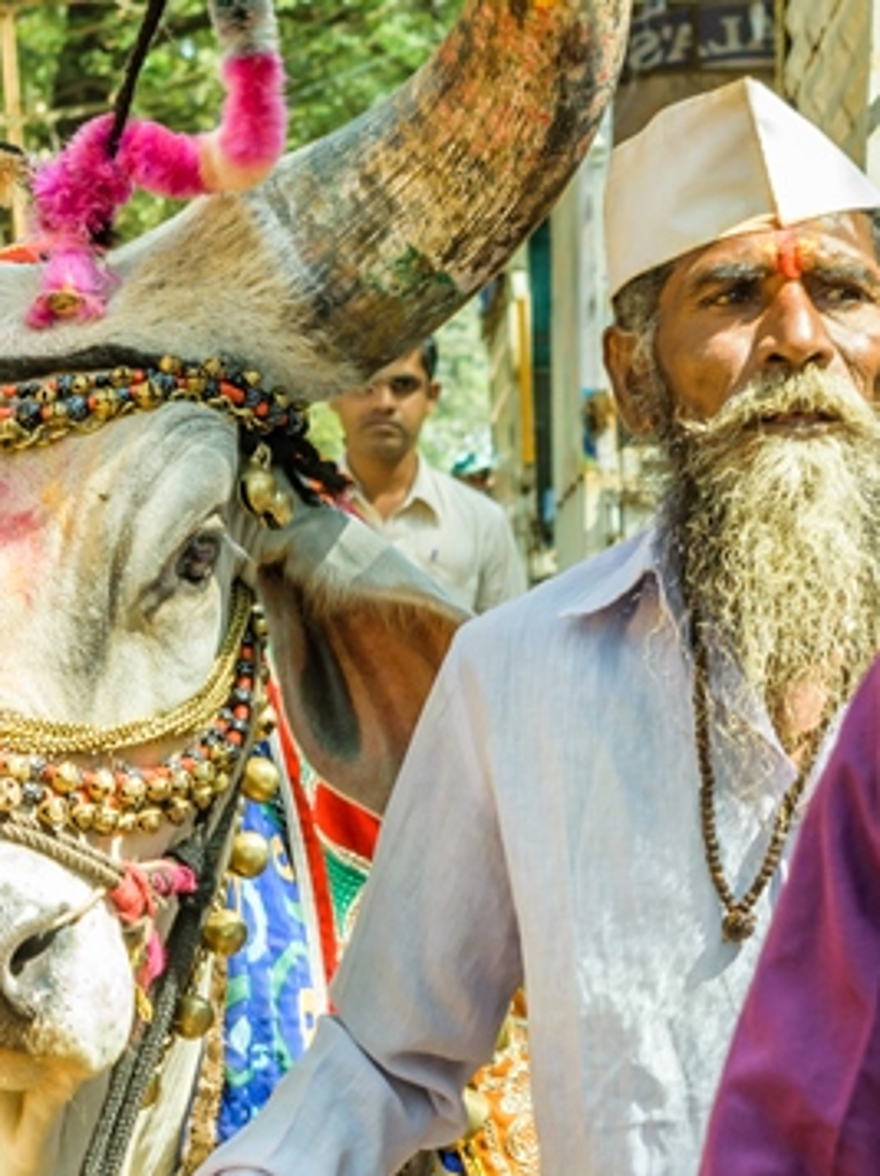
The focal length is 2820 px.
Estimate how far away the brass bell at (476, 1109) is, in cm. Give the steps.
Edge pixels: (470, 1087), (472, 1136)
Real size: about 6.4 cm
Apparent size = sqrt((472 - 470)^2 + (1136 - 1087)^2) = 49 px
Distance = focal length * real size / apparent size = 2820 * 6.4 / 49 = 368.3 cm
